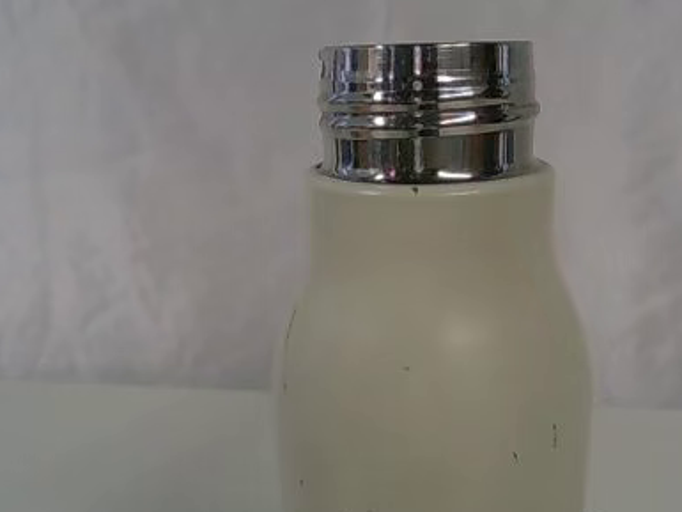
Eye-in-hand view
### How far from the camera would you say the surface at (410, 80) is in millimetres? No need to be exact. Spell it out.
one hundred nineteen millimetres

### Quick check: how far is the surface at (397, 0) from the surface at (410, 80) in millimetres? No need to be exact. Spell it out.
three hundred seventy-eight millimetres

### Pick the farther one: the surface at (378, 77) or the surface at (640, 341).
the surface at (640, 341)

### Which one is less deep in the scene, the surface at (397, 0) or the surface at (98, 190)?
the surface at (397, 0)

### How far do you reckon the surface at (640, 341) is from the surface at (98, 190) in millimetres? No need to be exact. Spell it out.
four hundred twenty-four millimetres

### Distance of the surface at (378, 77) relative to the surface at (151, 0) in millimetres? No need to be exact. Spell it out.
four hundred thirty-eight millimetres

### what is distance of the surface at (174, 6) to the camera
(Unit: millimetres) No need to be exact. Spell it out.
five hundred seven millimetres

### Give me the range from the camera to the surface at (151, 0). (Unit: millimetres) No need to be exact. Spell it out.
five hundred eleven millimetres

